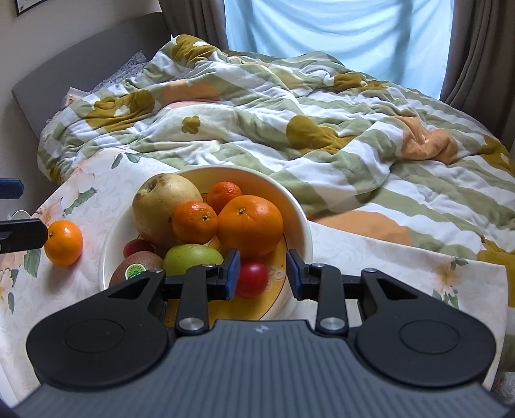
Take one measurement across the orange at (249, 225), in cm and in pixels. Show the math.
True size ~ 5.4 cm
Edges: (220, 211), (279, 241)
Size in the image = sqrt((279 - 220)**2 + (241 - 211)**2) = 66 px
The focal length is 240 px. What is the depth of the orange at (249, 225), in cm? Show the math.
Distance = focal length * true size / size in the image = 240 * 5.4 / 66 = 19.6 cm
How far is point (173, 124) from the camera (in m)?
0.688
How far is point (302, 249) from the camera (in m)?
0.185
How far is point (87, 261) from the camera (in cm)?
22.5
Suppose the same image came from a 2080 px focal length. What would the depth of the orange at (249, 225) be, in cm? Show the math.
Distance = focal length * true size / size in the image = 2080 * 5.4 / 66 = 170.2 cm
